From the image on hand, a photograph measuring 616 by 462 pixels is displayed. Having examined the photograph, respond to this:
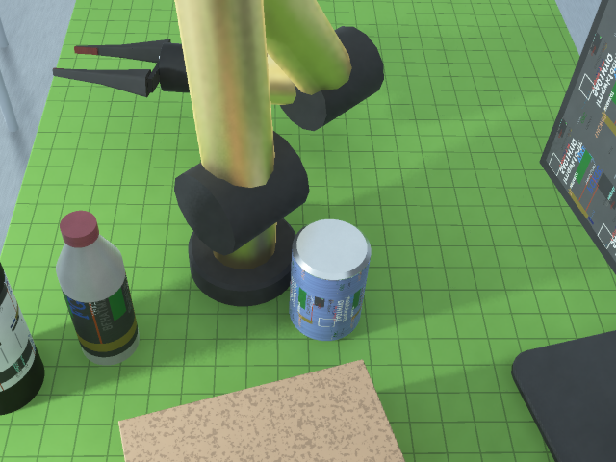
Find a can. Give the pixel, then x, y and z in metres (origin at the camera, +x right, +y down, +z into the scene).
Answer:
[328, 278], at (0.019, 0.043, 0.683)

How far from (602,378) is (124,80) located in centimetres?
58.9

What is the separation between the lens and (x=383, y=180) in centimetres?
91.9

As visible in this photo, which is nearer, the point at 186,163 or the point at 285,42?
the point at 285,42

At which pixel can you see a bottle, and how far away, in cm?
(96, 291), 64.6 cm

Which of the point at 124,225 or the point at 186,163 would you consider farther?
the point at 186,163

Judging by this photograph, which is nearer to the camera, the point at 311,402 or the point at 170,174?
the point at 311,402

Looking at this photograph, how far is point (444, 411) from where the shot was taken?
720 mm

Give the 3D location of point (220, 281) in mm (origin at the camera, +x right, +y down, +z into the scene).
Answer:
(-88, 51, 764)

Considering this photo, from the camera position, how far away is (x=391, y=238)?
0.859 meters

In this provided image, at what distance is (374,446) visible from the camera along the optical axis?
0.620 m

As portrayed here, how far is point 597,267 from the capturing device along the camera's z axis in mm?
845

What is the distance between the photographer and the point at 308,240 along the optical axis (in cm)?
70.7

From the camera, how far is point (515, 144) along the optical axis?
3.189ft

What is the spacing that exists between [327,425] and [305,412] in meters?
0.022

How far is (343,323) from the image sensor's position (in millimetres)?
743

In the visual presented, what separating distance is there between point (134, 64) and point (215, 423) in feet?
1.953

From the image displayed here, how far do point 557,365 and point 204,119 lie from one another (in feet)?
1.369

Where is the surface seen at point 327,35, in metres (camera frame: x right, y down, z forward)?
(0.019, -0.194, 0.747)
